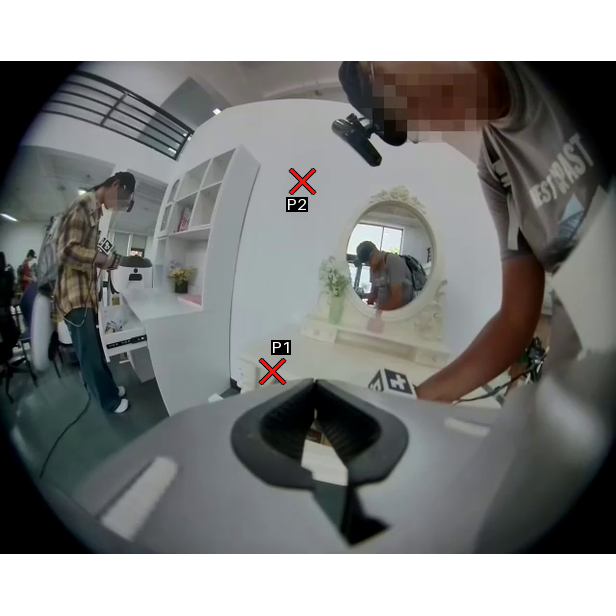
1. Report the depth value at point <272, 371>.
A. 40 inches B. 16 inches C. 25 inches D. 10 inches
B
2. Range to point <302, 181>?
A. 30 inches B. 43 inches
A
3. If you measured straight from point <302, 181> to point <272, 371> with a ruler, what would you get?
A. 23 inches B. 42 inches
B
